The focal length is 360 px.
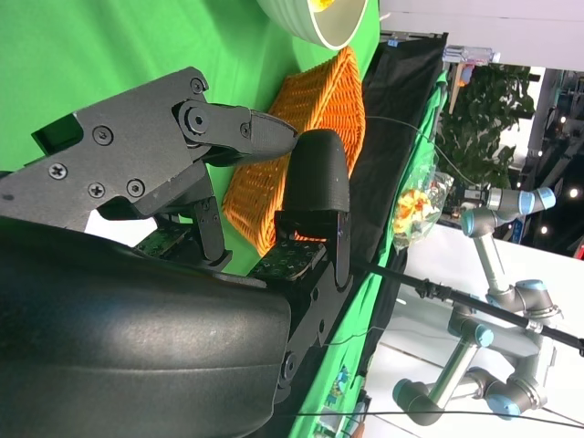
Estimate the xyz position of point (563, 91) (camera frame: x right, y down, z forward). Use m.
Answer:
(3.369, -1.607, 4.430)

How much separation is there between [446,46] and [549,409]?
58.29 inches

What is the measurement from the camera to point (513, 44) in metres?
2.042

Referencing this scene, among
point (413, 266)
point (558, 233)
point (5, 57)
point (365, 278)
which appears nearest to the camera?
point (5, 57)

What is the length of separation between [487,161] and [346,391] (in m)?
3.233

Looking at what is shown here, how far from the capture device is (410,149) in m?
1.037

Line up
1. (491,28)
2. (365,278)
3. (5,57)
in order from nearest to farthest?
(5,57), (365,278), (491,28)

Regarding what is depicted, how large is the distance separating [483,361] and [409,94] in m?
1.105

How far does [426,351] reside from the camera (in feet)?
5.256

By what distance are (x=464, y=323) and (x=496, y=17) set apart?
5.632 feet

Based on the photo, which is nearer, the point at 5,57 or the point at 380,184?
the point at 5,57

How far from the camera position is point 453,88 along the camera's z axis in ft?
8.796

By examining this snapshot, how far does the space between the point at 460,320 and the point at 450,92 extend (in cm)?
208.9

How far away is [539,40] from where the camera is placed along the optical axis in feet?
6.465

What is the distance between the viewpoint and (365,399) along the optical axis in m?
1.451

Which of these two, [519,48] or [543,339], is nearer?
[543,339]

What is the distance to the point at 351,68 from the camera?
453 mm

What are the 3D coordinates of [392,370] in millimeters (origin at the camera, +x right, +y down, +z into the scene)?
(439, 702, 1618)

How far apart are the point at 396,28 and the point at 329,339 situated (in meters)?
2.092

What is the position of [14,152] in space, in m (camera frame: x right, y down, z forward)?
(-0.168, -0.039, 0.207)

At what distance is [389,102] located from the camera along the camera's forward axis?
1.102 m

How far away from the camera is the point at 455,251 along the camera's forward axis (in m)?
1.747

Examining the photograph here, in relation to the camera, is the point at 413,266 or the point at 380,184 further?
the point at 413,266
